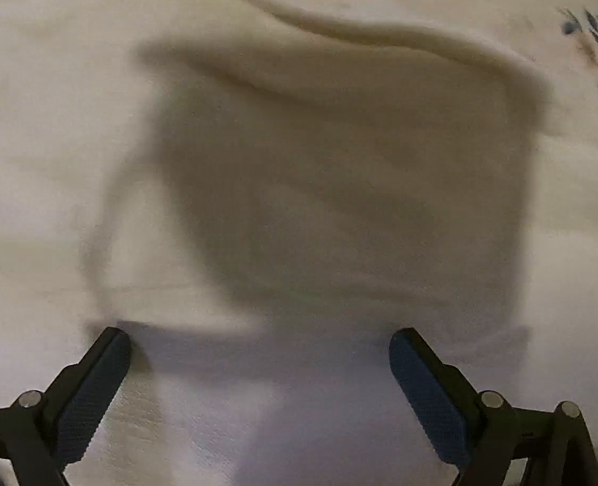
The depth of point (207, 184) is 10.0cm.
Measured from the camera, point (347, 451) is 10.6cm away.
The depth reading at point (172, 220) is 9.8cm.
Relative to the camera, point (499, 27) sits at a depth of 11.0cm.
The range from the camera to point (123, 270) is 9.7cm.
